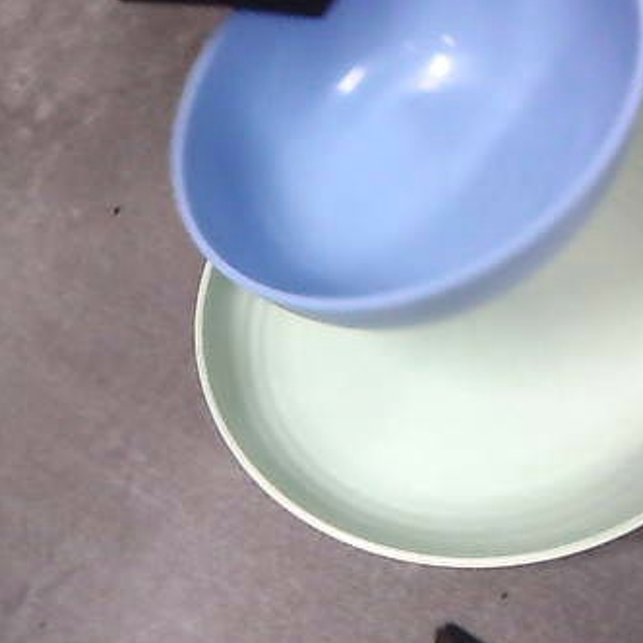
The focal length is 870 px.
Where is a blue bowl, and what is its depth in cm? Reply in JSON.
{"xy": [386, 157], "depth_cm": 27.4}
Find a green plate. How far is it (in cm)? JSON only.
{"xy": [516, 430], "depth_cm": 31.5}
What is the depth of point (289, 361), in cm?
35.2
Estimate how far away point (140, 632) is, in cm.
33.2
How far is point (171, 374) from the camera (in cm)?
36.7
